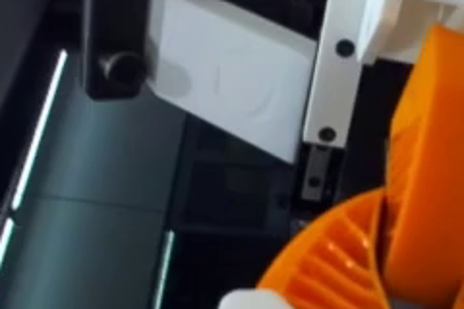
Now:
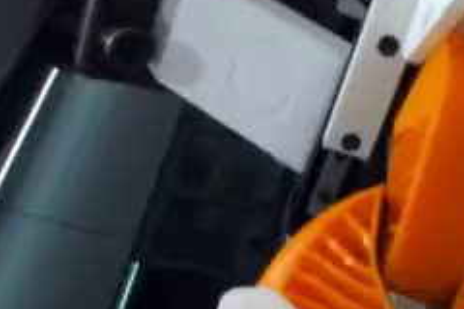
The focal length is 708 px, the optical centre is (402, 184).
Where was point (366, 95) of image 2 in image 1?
[333, 92]
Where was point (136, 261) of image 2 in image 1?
[170, 231]
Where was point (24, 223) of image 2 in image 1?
[57, 206]
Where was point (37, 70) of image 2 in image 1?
[47, 54]
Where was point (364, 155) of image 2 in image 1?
[341, 144]
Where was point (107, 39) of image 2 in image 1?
[105, 64]
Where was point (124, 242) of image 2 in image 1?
[157, 213]
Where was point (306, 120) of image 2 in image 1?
[287, 118]
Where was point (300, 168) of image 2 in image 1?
[290, 160]
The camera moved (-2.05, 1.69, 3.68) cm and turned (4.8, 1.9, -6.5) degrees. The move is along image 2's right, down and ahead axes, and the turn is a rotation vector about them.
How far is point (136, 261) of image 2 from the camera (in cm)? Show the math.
Match in image 1: (170, 231)
Lens distortion: small
With the camera's turn undone = (170, 231) rotated by (-4.8, -1.9, 6.5) degrees = (135, 263)
Shift in y = 263 - 261 = 2 px, too small to triangulate
Estimated depth ≈ 371.3 cm
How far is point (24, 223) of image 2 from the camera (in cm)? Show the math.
Match in image 1: (57, 206)
Lens distortion: small
With the camera's turn undone = (57, 206) rotated by (-4.8, -1.9, 6.5) degrees = (22, 225)
Shift in x = 22 - 24 = -2 px, too small to triangulate
Estimated depth ≈ 361.6 cm
